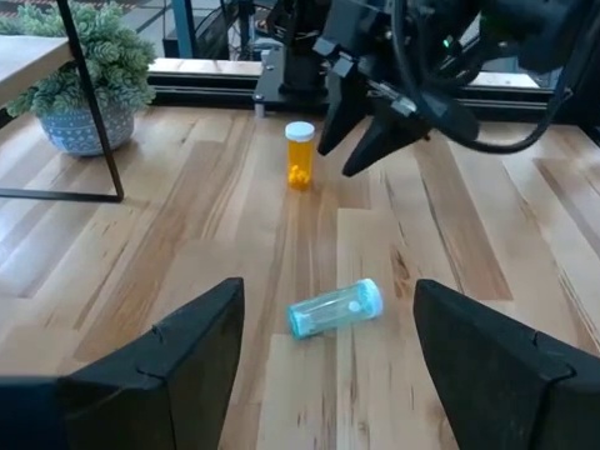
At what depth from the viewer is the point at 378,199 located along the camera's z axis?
39.5 cm

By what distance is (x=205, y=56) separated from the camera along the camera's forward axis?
185.7cm

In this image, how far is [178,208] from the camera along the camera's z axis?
379 mm

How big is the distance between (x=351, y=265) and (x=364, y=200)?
0.293 ft

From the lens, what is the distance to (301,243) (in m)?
0.346

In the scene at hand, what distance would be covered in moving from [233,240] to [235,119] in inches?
9.13

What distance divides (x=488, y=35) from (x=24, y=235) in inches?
15.68

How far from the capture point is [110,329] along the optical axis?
277 millimetres

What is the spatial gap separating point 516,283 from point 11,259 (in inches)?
15.89

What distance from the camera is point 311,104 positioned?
51.6 centimetres

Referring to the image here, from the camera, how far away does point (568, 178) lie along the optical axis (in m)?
0.432

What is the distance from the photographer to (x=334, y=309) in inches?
10.81

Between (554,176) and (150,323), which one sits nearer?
(150,323)

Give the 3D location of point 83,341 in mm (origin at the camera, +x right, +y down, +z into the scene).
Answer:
(-145, 78, 268)

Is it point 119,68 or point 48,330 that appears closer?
point 48,330

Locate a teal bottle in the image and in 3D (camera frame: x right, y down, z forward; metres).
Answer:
(334, 309), at (0.023, 0.057, 0.275)

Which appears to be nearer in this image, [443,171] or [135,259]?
[135,259]

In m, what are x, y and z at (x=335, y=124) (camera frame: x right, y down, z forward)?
(0.030, -0.084, 0.339)
